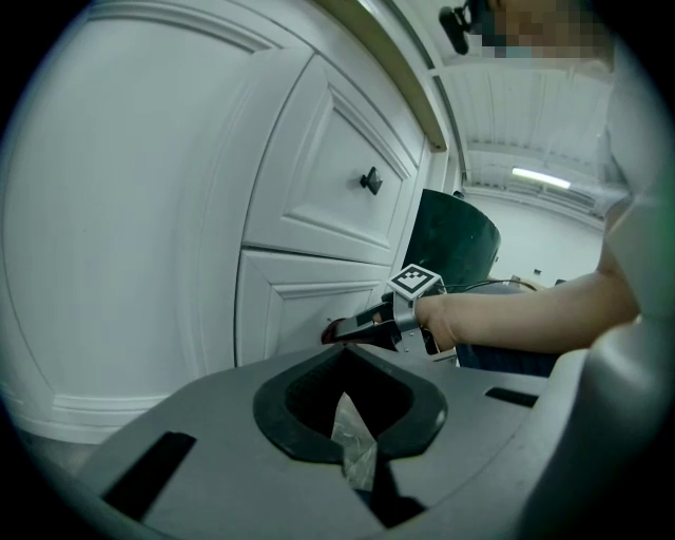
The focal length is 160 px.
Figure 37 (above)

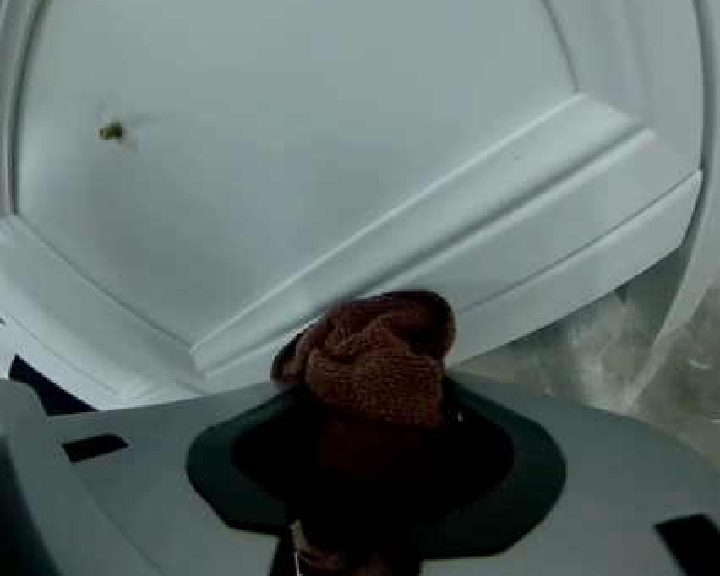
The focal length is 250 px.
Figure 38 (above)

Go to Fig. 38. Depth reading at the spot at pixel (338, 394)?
8.5 centimeters
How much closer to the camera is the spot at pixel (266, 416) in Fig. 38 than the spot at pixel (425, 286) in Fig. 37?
14.7 centimeters
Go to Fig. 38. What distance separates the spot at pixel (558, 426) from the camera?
6.1 centimeters
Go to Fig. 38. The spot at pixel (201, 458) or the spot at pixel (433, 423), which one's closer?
the spot at pixel (201, 458)
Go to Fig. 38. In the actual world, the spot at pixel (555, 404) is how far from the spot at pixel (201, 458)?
10.3 centimeters
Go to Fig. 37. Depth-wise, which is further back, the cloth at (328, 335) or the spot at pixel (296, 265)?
the cloth at (328, 335)
